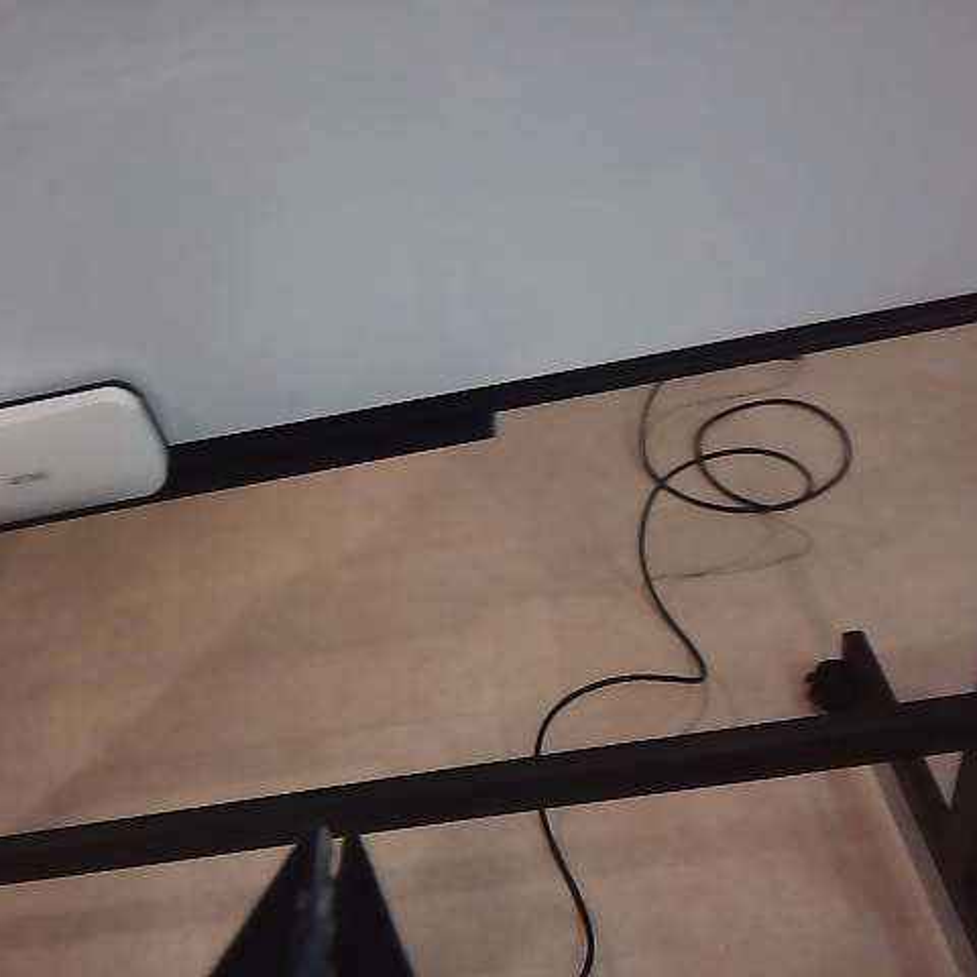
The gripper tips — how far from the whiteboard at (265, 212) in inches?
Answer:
Something like 14.0 inches.
